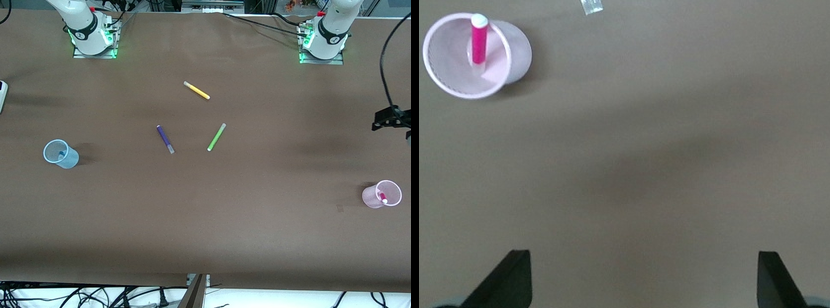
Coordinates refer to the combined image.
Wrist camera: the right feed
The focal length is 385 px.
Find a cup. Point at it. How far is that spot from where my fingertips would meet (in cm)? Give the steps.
Where the fingertips would meet: at (646, 258), depth ≈ 16.4 cm
Cup: at (450, 64), depth ≈ 44.3 cm
Ahead = object depth − fingertip depth = 44.3 − 16.4 = 27.9 cm
Right of the fingertips ≈ -24.6 cm
Down from the fingertips ≈ -11.9 cm
Total distance = √(ahead² + right² + down²) = √(27.9² + (-24.6)² + (-11.9)²) = 39.1 cm
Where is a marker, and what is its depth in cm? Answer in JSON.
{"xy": [477, 40], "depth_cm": 40.9}
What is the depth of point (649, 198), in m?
0.559
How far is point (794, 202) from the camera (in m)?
0.583
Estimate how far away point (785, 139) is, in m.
0.561
